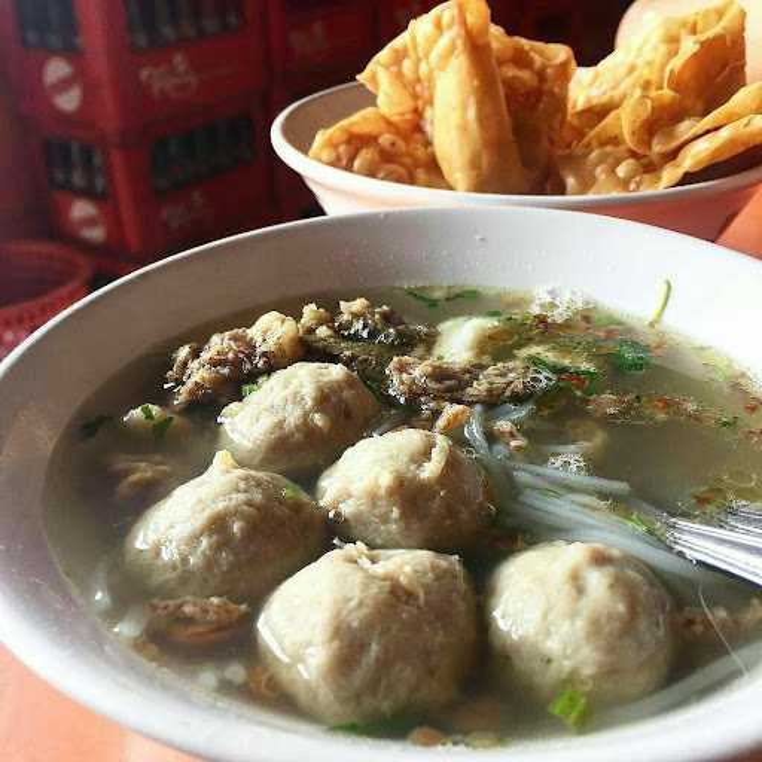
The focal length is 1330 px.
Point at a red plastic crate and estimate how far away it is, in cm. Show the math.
Location: (159, 182)
Opposite edges: (49, 197), (270, 164)
Size in the image = sqrt((270 - 49)**2 + (197 - 164)**2) = 223 px
Real size ~ 42.7 cm
Depth = focal length * real size / size in the image = 1330 * 42.7 / 223 = 254.7 cm
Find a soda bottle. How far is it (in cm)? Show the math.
Location: (81, 167)
Opposite edges: (78, 140), (82, 192)
Size in the image = sqrt((82 - 78)**2 + (192 - 140)**2) = 52 px
Real size ~ 9.8 cm
Depth = focal length * real size / size in the image = 1330 * 9.8 / 52 = 250.7 cm
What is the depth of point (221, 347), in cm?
136.7
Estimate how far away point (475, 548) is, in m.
1.145
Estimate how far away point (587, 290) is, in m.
1.507
